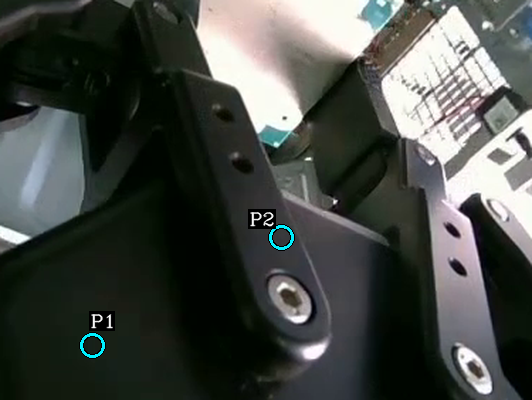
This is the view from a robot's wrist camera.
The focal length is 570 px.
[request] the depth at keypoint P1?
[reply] Approx. 61 mm
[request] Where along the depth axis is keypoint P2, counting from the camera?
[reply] Approx. 78 mm
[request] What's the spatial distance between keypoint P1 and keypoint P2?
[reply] Approx. 29 mm
